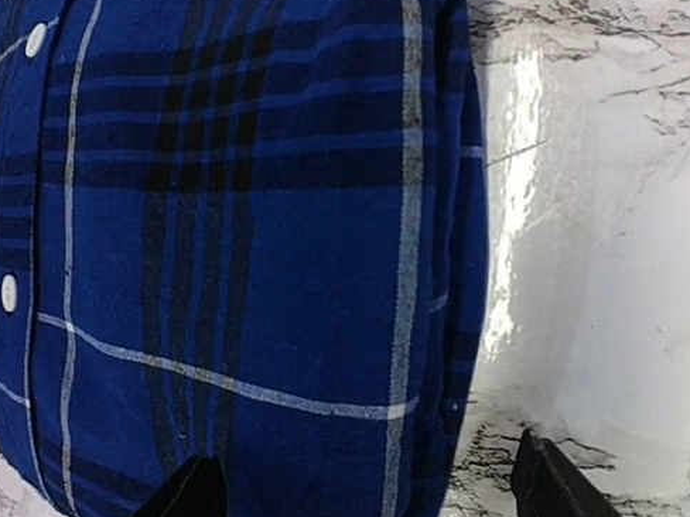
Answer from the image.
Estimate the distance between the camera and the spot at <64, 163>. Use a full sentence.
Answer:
The spot at <64, 163> appears at a camera distance of 13.8 centimetres.
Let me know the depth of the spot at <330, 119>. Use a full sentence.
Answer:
The spot at <330, 119> is at a depth of 10.3 centimetres.
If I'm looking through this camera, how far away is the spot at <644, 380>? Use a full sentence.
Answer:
Seen from the camera, the spot at <644, 380> lies at a depth of 10.5 centimetres.
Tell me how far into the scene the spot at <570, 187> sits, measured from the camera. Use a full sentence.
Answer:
From the lens, the spot at <570, 187> is about 11.3 centimetres away.
